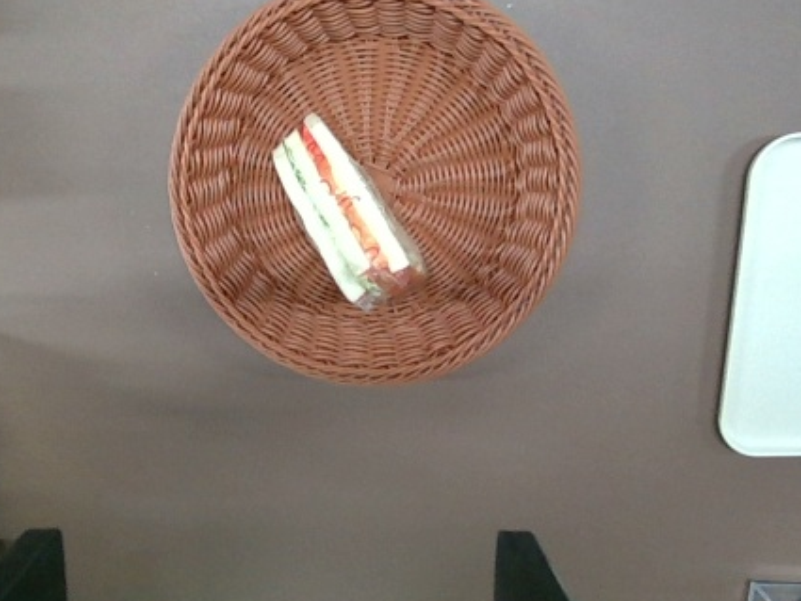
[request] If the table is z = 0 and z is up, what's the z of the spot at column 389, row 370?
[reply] 51 mm
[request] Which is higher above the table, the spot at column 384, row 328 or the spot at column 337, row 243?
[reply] the spot at column 337, row 243
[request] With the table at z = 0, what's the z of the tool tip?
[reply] 439 mm
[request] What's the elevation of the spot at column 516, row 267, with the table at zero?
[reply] 36 mm
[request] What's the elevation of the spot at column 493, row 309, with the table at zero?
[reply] 41 mm
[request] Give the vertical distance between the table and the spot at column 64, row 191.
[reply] 0 mm
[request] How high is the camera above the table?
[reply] 583 mm
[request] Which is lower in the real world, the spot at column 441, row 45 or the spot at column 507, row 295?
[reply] the spot at column 441, row 45
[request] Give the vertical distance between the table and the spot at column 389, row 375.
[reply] 55 mm
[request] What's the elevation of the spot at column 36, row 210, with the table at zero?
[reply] 0 mm
